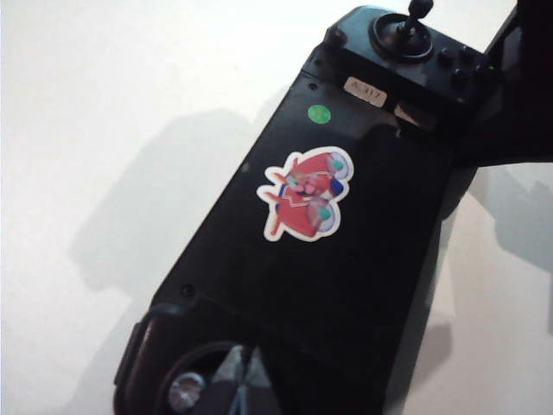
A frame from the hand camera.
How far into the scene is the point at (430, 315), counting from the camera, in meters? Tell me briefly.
0.173 m or so.
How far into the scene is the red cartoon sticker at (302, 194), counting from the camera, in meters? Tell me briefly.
0.146 m or so.
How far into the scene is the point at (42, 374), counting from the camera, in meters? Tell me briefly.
0.127 m or so.
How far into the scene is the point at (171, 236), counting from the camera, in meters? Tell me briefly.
0.157 m or so.
